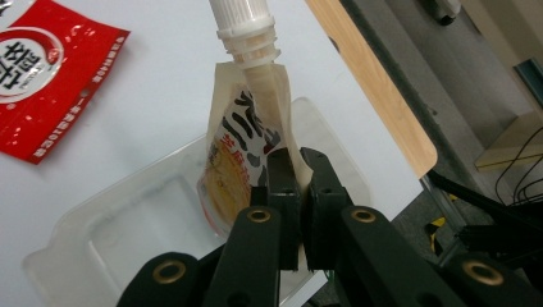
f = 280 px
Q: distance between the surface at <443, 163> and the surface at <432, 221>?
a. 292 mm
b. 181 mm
a
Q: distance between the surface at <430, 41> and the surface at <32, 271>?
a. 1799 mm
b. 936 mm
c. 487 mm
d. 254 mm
a
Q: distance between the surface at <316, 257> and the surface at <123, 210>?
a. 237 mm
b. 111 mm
a
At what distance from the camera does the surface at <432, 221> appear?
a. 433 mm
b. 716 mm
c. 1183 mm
c
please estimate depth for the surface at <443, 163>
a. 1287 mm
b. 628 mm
a
